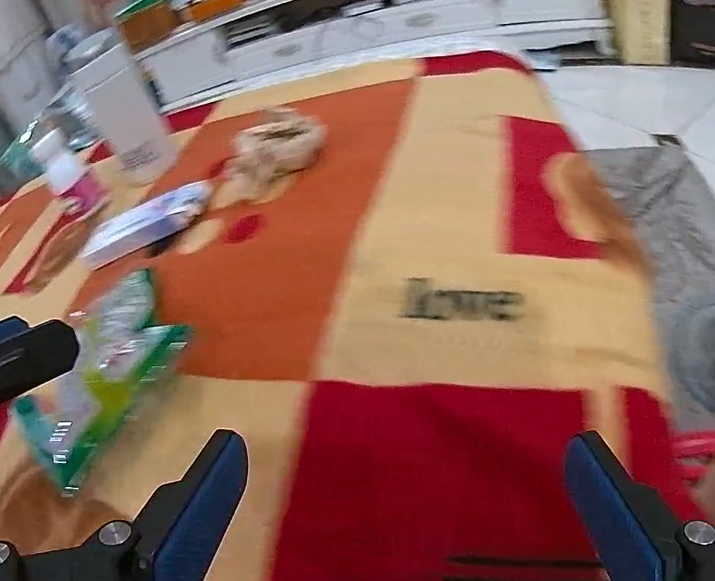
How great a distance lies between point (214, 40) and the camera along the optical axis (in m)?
1.668

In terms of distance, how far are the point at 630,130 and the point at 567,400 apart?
48.18 inches

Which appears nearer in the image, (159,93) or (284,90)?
(284,90)

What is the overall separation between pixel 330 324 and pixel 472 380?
0.080 m

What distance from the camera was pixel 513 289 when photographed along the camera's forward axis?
21.6 centimetres

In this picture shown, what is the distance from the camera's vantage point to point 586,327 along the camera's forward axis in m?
0.191

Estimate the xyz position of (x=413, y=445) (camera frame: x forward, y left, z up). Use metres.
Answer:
(0.179, -0.022, -0.062)

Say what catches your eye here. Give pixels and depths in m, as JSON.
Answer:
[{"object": "wrapper", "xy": [110, 375], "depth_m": 0.202}, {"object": "grey rug", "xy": [680, 232], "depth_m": 0.793}]

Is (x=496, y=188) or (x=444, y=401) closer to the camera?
(x=444, y=401)

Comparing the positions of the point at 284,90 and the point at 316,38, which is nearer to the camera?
the point at 284,90

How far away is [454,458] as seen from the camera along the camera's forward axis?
169 millimetres

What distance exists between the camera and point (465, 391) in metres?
0.187

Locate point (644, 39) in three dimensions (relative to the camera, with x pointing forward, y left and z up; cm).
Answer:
(126.3, -100.7, 93.4)

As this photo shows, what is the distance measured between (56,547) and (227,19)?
1873 millimetres

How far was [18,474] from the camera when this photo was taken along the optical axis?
23.4 cm

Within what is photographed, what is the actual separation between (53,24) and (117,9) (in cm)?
52.1

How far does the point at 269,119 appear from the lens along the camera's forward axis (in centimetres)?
33.9

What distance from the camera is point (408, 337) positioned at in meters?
0.215
